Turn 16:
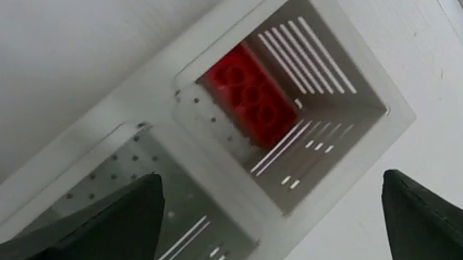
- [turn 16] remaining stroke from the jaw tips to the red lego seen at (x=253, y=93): 11.0 cm
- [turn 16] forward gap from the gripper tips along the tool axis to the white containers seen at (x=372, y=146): 5.0 cm
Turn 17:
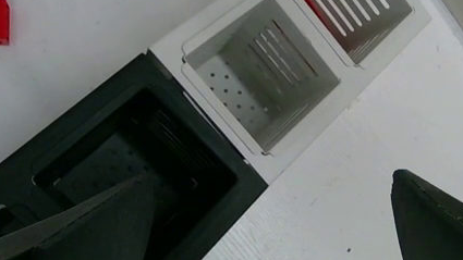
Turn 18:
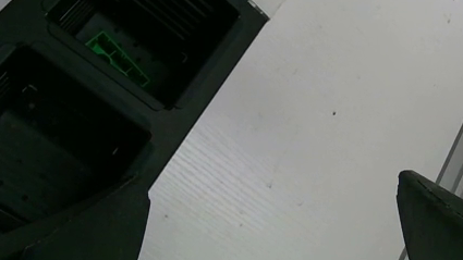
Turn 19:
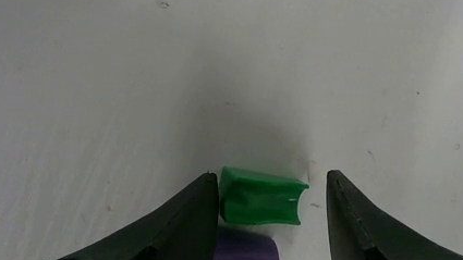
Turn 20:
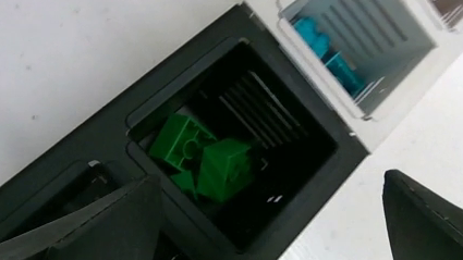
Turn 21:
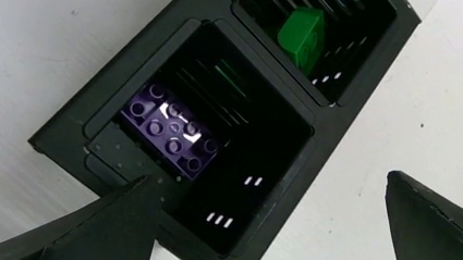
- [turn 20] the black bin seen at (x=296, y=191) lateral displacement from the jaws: right 1.0 cm
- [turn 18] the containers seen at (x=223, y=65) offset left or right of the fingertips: left 3.2 cm
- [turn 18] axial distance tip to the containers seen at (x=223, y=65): 10.9 cm
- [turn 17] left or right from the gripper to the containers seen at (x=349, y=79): right
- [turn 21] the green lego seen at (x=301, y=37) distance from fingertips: 14.0 cm
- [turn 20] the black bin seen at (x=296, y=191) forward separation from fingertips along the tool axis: 3.3 cm
